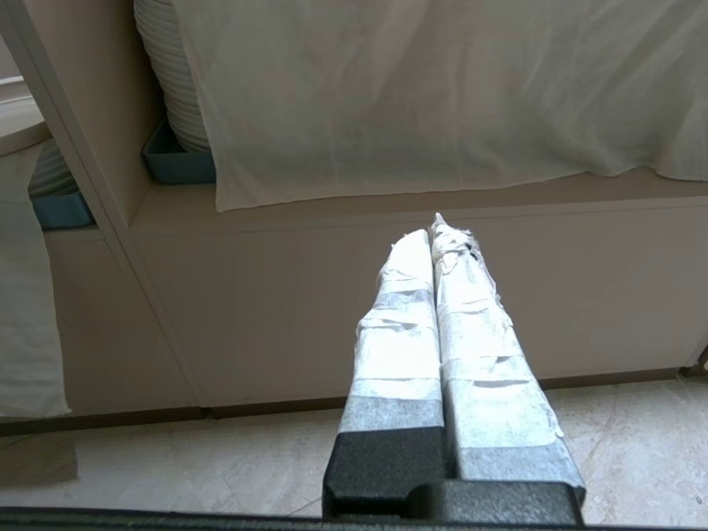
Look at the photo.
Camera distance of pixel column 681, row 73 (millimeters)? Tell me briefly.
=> About 516 mm.
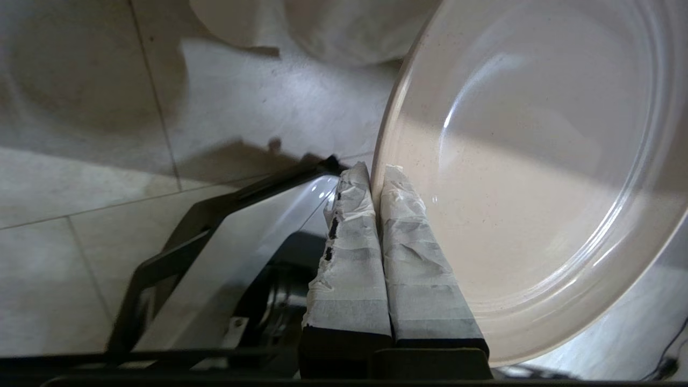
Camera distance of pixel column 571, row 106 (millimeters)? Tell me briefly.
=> About 173 mm.
